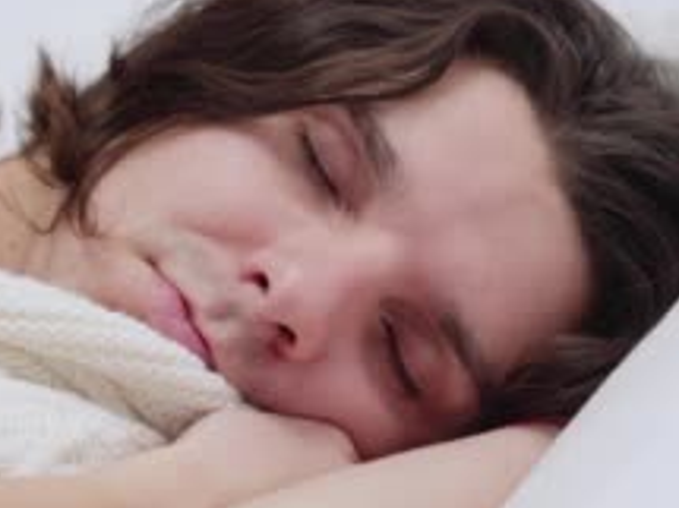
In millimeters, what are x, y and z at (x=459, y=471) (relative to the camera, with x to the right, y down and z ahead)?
(64, 116, 1074)

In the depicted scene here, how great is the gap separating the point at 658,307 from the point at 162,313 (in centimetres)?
32

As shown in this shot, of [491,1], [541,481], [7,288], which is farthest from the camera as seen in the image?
[491,1]

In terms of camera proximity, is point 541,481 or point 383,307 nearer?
point 541,481

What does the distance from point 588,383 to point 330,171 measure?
0.20 m

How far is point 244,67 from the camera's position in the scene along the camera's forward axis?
51.0 inches

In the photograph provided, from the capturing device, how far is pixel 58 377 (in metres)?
1.11

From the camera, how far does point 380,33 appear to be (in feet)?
4.25

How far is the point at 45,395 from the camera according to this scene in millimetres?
1081

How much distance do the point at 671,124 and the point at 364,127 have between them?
228 mm

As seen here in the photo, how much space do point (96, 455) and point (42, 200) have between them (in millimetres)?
256

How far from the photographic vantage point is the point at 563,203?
123 centimetres

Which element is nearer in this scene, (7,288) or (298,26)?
(7,288)

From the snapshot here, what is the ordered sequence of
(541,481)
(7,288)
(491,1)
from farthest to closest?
(491,1) → (7,288) → (541,481)

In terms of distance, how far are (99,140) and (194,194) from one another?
0.13 meters

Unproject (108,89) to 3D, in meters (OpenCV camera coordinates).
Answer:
(-0.15, -0.11, 1.35)

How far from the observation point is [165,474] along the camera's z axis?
3.49 ft

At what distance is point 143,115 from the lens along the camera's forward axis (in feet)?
4.26

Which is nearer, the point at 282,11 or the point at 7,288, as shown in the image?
the point at 7,288

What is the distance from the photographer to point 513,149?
48.3 inches

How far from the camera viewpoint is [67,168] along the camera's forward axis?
130 centimetres

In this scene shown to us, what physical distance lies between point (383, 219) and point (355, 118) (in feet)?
0.23

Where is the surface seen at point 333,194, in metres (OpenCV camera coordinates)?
(0.00, -0.03, 1.18)
